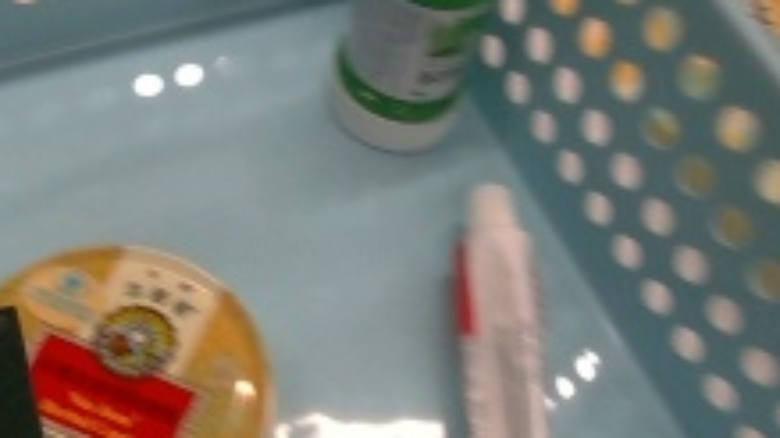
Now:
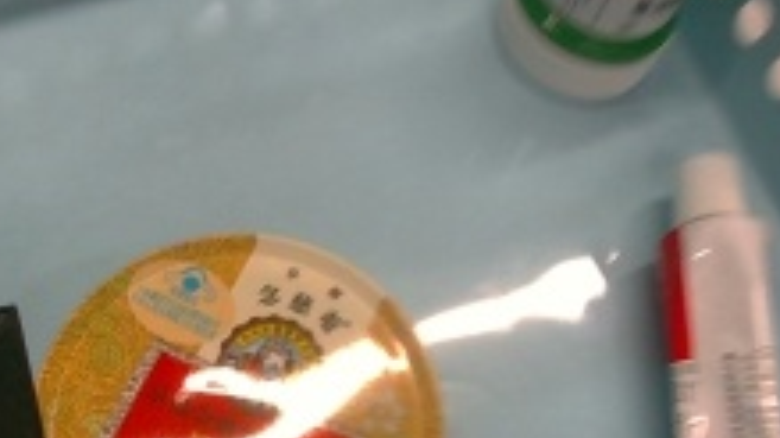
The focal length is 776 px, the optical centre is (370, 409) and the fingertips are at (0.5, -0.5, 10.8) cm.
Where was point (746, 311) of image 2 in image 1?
[512, 296]
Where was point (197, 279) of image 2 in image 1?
[77, 279]
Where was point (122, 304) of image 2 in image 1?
[18, 299]
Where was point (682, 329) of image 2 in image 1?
[466, 312]
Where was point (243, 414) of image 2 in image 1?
[112, 377]
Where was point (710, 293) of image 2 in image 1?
[486, 284]
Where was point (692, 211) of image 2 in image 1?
[472, 226]
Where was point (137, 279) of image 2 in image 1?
[29, 280]
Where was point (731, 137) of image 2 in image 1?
[518, 176]
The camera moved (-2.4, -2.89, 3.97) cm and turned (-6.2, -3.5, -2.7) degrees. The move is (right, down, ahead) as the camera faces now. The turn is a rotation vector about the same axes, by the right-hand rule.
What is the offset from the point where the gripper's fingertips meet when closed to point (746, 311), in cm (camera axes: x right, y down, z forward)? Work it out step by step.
Match in image 1: (512, 296)
Lens distortion: small
Corrected for the turn = (512, 296) rotated by (6.2, 3.5, 2.7) degrees = (573, 215)
Shift in x = 573 - 746 = -173 px
Pixels from centre = 573 - 370 = 203 px
Depth = (focal length × move right - pixels from centre × move ahead) / shift = (776 × (-2.4) - 203 × 3.97) / (-173) = (-1862.4 - 805.91) / (-173) = -2668.31 / (-173) = 15.4 cm
Right of the camera = (x - centre x) × depth / focal length = (746 - 370) × 15.4 / 776 = 7.5 cm
Down from the camera = (y - centre y) × depth / focal length = (311 - 409) × 15.4 / 776 = -1.9 cm
From the fingertips = (right, down, depth) - fingertips = (7.5, -1.9, 15.4) - (0.5, -0.5, 10.8) = (7.0, -1.4, 4.6) cm
Between the fingers? no
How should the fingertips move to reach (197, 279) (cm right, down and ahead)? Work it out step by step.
Match in image 1: (77, 279)
Lens distortion: small
Corrected for the turn = (77, 279) rotated by (6.2, 3.5, 2.7) degrees = (132, 182)
Shift in y = 182 - 279 = -97 px
Pixels from centre = 182 - 409 = -227 px
Depth = (focal length × move down - pixels from centre × move ahead) / shift = (776 × (-2.89) - (-227) × 3.97) / (-97) = (-2242.64 - (-901.19)) / (-97) = -1341.45 / (-97) = 13.8 cm
Right of the camera = (x - centre x) × depth / focal length = (197 - 370) × 13.8 / 776 = -3.1 cm
Down from the camera = (y - centre y) × depth / focal length = (279 - 409) × 13.8 / 776 = -2.3 cm
From the fingertips = (right, down, depth) - fingertips = (-3.1, -2.3, 13.8) - (0.5, -0.5, 10.8) = (-3.6, -1.8, 3.0) cm
Between the fingers? no
